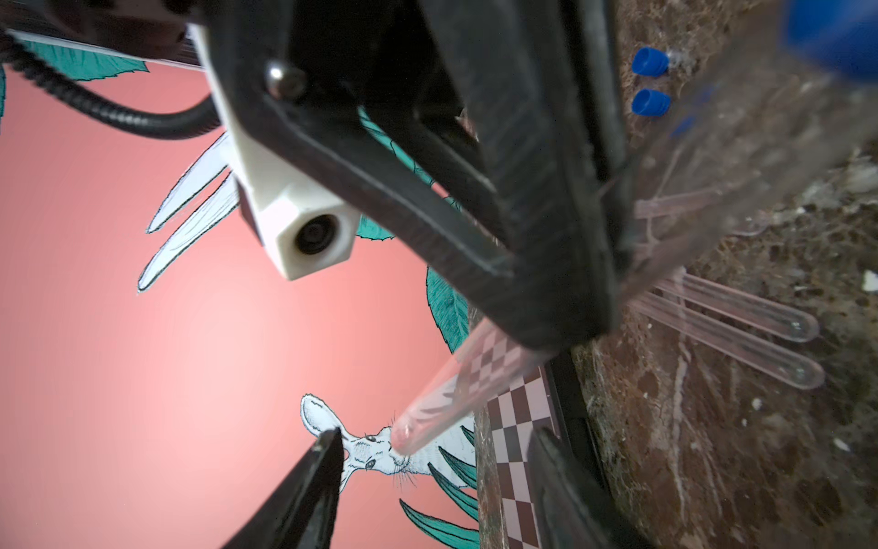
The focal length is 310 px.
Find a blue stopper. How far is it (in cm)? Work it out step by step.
Position in the image: (650, 60)
Endpoints: (633, 58), (667, 66)
Span in the image = sqrt((667 - 633)^2 + (66 - 58)^2) = 35 px
Actual span ≈ 2.3 cm
Distance from the camera = focal length * actual span / span in the image = 310 * 2.3 / 35 = 20.4 cm
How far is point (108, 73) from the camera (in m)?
0.574
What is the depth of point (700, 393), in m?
0.185
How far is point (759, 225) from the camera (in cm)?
16.3
